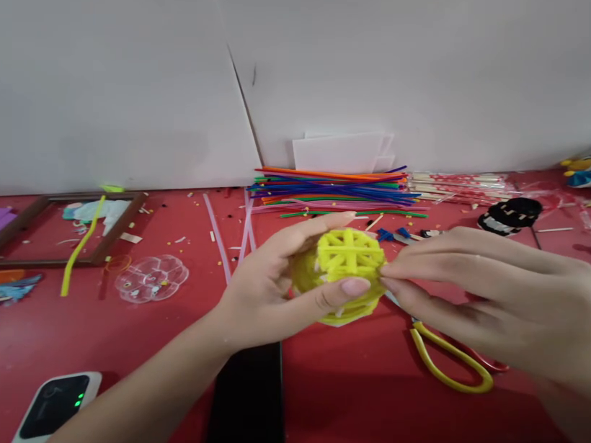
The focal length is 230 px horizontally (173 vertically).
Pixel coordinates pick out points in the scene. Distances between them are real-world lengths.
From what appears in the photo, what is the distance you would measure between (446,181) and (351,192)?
0.745 ft

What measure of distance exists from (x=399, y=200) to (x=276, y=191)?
0.848 feet

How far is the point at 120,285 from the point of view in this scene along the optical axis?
35.7cm

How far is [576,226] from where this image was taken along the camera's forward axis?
1.319 feet

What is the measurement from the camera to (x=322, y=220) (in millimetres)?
153

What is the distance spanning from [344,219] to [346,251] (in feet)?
0.10

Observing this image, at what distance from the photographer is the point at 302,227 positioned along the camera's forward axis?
0.497ft

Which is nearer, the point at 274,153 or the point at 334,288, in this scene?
the point at 334,288

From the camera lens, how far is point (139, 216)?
492mm

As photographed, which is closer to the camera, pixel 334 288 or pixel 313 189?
pixel 334 288

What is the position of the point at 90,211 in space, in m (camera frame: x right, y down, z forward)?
(-0.429, -0.028, 0.504)

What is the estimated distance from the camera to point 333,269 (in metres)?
0.13

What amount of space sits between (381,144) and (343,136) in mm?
75

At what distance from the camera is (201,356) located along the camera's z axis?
152 millimetres

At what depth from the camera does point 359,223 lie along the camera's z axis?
433 mm

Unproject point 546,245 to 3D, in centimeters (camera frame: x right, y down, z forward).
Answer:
(45.4, 5.8, 38.2)

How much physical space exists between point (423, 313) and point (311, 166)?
417 millimetres

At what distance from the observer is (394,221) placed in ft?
1.42

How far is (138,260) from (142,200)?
19.8cm

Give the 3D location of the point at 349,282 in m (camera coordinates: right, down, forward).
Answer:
(0.031, 0.046, 0.125)
